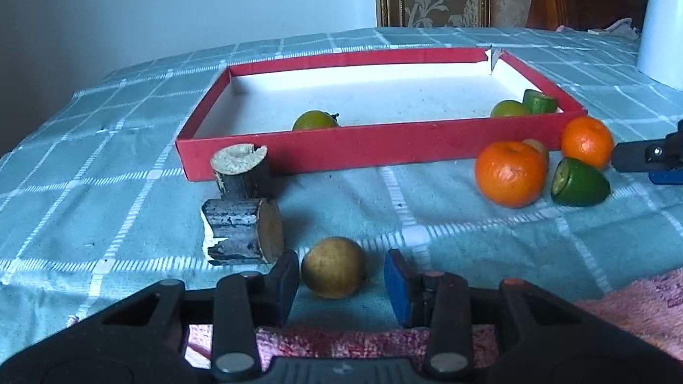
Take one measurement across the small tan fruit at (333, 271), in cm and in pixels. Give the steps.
True size ≈ 2.7 cm
Endpoints: (333, 237), (333, 298)
Size in pixels = 298 − 237 = 61 px
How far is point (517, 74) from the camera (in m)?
0.36
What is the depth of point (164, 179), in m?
0.26
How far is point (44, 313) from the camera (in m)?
0.14
